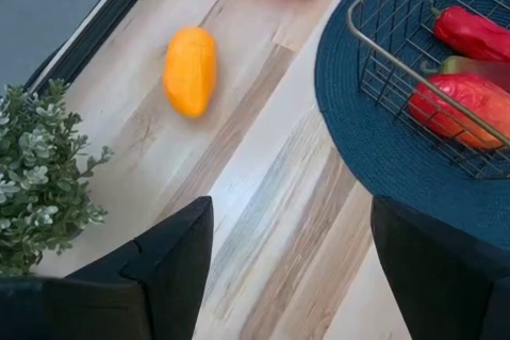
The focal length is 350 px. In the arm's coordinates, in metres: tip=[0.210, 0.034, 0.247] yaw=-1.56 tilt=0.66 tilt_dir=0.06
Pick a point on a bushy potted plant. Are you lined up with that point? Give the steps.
Bushy potted plant: pixel (4, 206)
Where the gripper would land if lowered straight down: (281, 248)
Error right in the picture ~ -0.183 m
Error up in the picture ~ 0.021 m
Picture right, in the arm's axes = (cos(yaw), sin(yaw)) = (cos(-1.56), sin(-1.56)) = (0.011, -1.000)
Picture up, in the arm's axes = (-sin(yaw), cos(yaw)) = (1.000, 0.011)
Move = error right * picture right + error up * picture up = -0.183 * (0.011, -1.000) + 0.021 * (1.000, 0.011) = (0.019, 0.183) m
Goal = tip + move = (0.210, 0.034) + (0.019, 0.183) = (0.229, 0.217) m
Length of the move = sqrt(0.019**2 + 0.183**2) = 0.184 m
Lined up (within 0.02 m)? 0.184 >= 0.02, so no
